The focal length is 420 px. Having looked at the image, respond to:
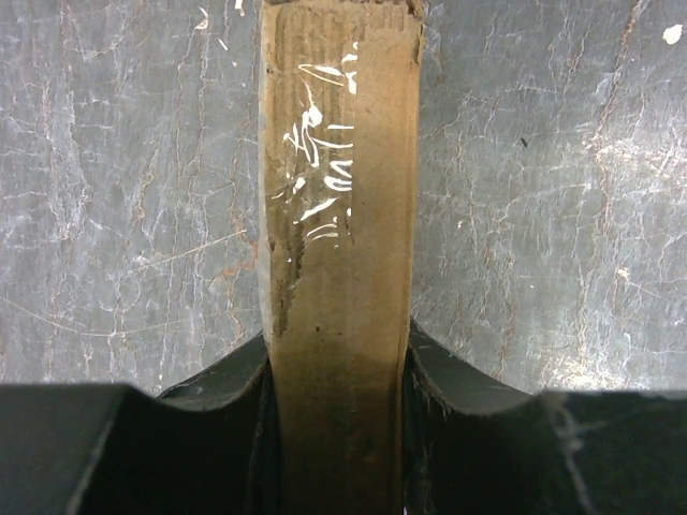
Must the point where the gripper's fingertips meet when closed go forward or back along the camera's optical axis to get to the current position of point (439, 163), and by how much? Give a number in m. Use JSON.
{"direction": "forward", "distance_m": 0.053}

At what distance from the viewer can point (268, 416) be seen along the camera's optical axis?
8.8 centimetres

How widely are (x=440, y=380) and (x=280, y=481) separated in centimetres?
4.8

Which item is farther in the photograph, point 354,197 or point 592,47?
point 592,47

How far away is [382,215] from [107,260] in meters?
0.25

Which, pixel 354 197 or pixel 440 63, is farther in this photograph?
pixel 440 63

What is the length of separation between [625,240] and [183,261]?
0.764ft

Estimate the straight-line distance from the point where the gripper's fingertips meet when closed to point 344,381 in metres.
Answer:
0.06

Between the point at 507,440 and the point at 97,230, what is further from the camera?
the point at 97,230

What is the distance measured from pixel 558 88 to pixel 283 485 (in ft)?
0.61

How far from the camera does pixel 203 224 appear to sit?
24.7 cm

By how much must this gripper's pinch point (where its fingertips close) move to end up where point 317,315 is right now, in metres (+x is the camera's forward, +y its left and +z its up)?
(-0.058, 0.005, 0.007)

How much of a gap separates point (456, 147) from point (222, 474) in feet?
0.58

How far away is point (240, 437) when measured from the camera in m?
0.07

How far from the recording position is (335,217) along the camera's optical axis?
88mm

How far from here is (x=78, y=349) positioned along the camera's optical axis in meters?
0.29

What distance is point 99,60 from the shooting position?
0.26 metres

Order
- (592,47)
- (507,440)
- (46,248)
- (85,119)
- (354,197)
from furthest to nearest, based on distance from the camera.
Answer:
(46,248) → (85,119) → (592,47) → (354,197) → (507,440)

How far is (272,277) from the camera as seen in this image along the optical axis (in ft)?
0.29

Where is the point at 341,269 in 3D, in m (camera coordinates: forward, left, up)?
(0.090, 0.002, -0.002)

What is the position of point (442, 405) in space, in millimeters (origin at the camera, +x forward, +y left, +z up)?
(63, -14, -22)

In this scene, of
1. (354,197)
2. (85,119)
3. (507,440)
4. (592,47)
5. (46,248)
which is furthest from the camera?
(46,248)

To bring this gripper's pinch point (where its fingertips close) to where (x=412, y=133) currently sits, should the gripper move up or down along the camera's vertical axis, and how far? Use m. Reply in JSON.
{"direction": "up", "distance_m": 0.045}

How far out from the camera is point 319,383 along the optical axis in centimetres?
9.4

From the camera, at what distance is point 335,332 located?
3.62 inches

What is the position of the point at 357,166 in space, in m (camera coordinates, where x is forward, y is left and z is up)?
(0.086, -0.002, 0.019)
